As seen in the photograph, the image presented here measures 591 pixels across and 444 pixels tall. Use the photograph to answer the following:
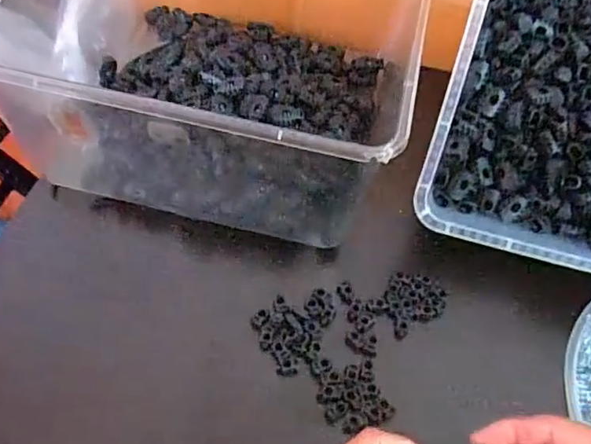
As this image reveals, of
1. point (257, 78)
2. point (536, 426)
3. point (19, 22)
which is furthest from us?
point (19, 22)

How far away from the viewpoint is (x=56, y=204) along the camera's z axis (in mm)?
492

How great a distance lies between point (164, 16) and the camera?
0.601 metres

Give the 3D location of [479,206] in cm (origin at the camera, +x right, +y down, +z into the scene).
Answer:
(13.8, -1.1, 42.2)

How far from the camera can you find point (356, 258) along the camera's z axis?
1.604ft

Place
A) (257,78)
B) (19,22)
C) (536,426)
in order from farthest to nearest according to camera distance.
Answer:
(19,22)
(257,78)
(536,426)

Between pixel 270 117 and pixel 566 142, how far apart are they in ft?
0.733

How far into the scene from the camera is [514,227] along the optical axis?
0.419 m

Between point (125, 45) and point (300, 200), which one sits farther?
point (125, 45)

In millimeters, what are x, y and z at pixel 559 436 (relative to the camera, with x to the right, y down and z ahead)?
(133, 109, 278)

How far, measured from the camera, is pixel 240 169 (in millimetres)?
443

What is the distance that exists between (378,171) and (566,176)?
145mm

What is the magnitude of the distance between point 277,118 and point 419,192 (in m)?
0.130

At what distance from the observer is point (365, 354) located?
1.324 feet

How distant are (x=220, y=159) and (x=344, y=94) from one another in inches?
5.80

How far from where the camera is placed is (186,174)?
445mm

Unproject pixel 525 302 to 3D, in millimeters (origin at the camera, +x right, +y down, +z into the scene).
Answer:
(184, 65, 446)

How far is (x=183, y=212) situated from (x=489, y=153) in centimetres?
24.0

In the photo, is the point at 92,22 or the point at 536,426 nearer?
the point at 536,426

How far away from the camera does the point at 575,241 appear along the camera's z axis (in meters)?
0.415

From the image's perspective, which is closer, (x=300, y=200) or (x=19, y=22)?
(x=300, y=200)

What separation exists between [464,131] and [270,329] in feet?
0.663

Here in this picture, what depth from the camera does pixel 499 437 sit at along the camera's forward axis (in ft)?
0.960
